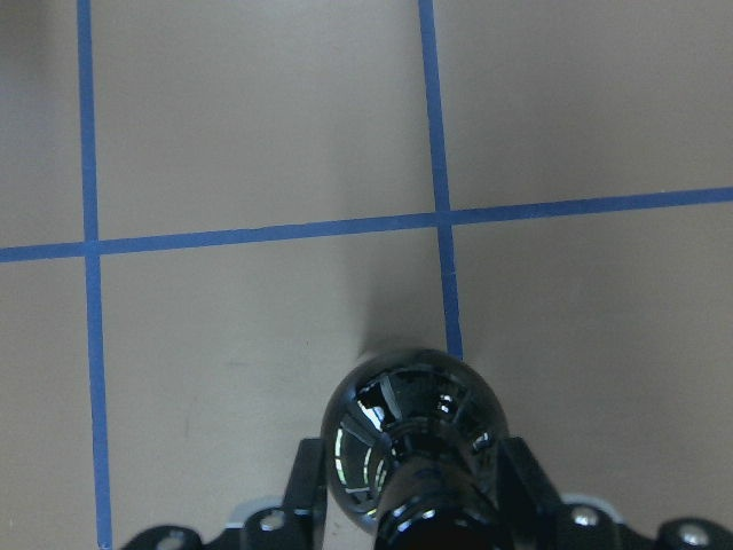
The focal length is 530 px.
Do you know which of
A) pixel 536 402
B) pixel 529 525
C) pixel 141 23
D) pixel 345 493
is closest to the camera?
pixel 529 525

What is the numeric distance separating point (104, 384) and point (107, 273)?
2.95 inches

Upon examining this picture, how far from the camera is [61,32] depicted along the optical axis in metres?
0.37

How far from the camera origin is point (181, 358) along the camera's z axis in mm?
355

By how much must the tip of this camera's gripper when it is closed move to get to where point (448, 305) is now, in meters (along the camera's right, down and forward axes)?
(0.039, -0.038, 0.193)

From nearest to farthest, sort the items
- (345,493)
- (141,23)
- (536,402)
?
1. (345,493)
2. (536,402)
3. (141,23)

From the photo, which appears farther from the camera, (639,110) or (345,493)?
(639,110)

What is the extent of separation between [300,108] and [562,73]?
0.593ft

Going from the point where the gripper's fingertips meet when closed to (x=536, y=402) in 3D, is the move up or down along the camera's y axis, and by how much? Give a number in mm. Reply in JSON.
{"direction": "down", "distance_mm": 26}

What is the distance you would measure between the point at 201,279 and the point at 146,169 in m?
0.09

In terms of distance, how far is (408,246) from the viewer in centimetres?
35.6

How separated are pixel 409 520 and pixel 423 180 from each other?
27.0cm

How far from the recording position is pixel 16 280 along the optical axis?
0.36m

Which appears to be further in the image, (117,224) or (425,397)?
(117,224)

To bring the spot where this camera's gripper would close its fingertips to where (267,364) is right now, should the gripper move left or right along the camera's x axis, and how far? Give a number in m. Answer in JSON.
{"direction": "left", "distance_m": 0.081}

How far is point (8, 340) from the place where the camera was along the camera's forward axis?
0.36 m

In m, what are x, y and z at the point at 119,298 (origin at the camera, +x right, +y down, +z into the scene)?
(-0.171, 0.016, 0.359)

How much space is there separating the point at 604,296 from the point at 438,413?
0.686ft

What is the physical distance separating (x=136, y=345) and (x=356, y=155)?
0.20 metres

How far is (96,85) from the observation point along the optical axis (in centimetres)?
36.8

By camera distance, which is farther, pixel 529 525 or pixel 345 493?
pixel 345 493

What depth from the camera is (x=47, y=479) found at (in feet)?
1.16

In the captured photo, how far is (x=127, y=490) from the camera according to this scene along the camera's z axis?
1.150 ft

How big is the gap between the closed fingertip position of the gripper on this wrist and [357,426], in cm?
3.8

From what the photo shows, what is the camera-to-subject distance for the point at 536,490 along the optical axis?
12.4cm

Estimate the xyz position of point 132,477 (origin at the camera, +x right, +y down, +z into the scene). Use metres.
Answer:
(-0.159, 0.135, 0.351)

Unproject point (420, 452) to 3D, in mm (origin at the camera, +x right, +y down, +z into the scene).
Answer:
(15, 54, 160)
